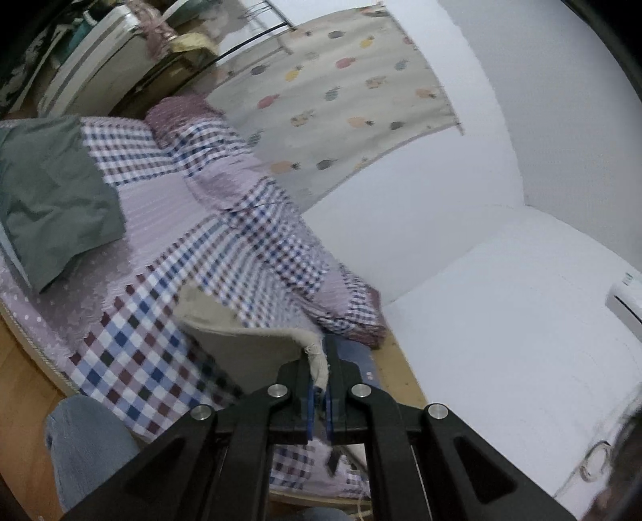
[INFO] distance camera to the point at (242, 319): 80.6cm.
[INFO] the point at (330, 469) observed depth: 67.7cm.
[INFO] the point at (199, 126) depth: 86.5cm.
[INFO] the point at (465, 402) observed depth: 111.6cm.
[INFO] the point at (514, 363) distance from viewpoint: 107.5cm.
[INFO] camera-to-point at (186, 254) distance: 69.7cm.
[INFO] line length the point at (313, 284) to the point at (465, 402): 115.0cm.
